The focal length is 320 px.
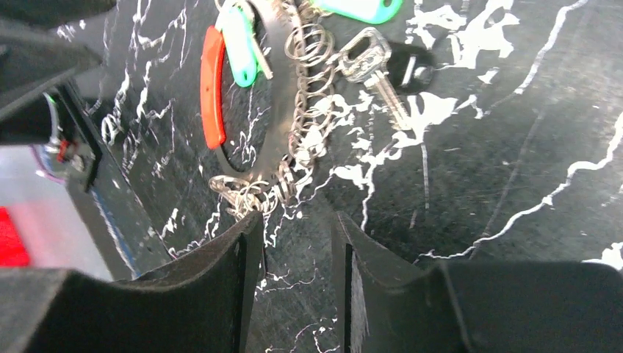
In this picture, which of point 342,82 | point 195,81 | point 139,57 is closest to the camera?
point 342,82

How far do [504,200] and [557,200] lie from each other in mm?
18

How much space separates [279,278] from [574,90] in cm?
18.2

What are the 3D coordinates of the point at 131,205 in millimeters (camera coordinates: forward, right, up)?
(324, -185, -26)

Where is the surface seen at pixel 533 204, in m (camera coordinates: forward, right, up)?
(0.127, 0.089, -0.010)

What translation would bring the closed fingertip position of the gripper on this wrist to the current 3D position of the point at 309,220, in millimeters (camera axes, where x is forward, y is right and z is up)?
(44, 6, -7)

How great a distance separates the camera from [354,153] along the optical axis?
0.170 meters

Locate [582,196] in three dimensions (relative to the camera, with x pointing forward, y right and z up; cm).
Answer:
(11.7, 10.1, -0.6)

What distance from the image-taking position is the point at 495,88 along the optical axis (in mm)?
129

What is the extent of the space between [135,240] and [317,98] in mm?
263

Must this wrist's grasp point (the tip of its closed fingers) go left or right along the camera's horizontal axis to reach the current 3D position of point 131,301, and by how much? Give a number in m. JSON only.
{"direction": "left", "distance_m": 0.017}

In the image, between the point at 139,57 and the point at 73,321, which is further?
the point at 139,57

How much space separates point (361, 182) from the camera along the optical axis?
0.555ft

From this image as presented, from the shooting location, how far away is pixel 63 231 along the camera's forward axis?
0.452 metres

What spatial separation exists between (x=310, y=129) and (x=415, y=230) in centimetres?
7.9

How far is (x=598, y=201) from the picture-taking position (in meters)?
0.115

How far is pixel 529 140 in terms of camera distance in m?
0.125

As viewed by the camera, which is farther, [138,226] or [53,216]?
[53,216]

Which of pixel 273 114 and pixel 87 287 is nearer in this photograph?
pixel 87 287

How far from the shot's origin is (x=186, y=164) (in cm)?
25.8

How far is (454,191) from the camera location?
143 millimetres

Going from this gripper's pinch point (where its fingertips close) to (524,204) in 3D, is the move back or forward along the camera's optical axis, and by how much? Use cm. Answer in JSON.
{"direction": "back", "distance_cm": 2.1}

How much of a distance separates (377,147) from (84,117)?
0.358 m

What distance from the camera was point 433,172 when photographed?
0.483 ft

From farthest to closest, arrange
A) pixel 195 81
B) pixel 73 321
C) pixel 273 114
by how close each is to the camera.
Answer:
pixel 195 81 → pixel 273 114 → pixel 73 321

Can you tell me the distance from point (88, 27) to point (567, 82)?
40.7 cm

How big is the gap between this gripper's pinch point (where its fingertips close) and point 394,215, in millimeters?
51
